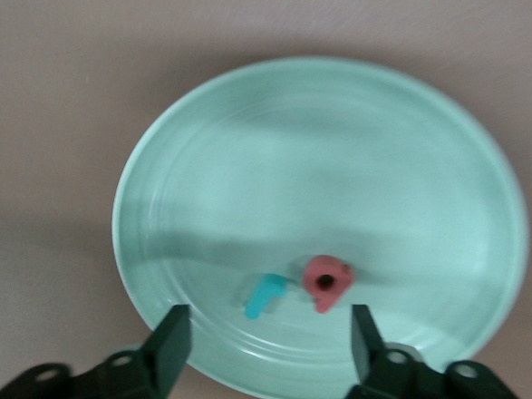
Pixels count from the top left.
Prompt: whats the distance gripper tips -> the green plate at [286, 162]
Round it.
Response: 7cm in a straight line.

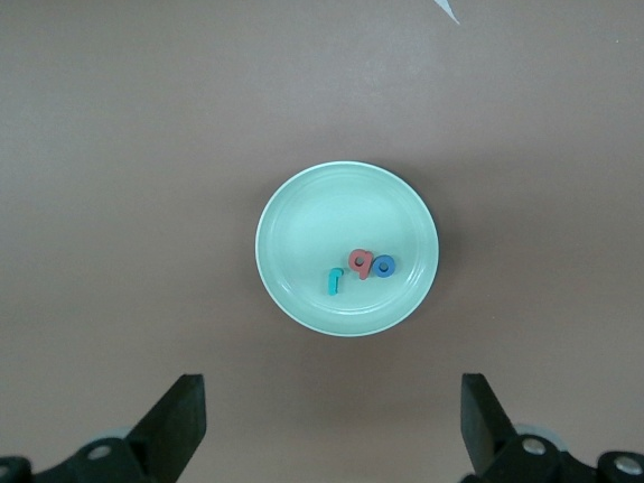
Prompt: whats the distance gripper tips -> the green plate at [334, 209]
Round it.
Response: 32cm in a straight line.

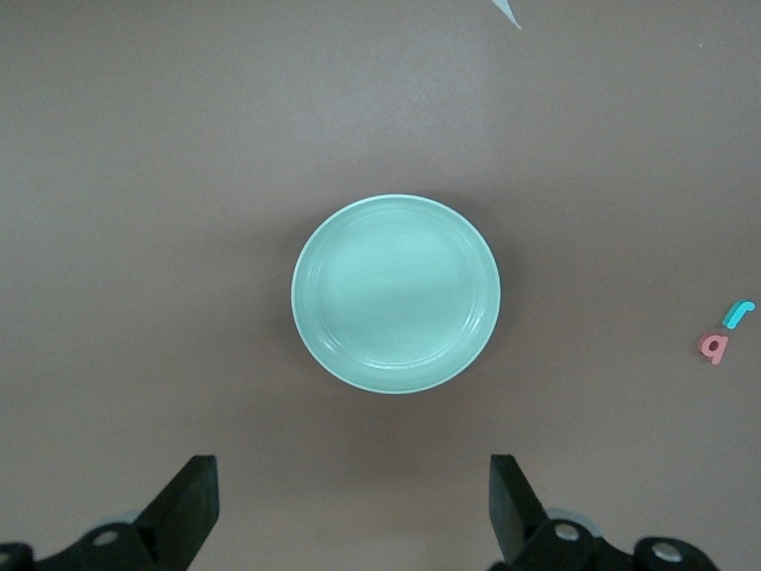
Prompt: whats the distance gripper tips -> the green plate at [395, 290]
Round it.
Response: 30cm in a straight line.

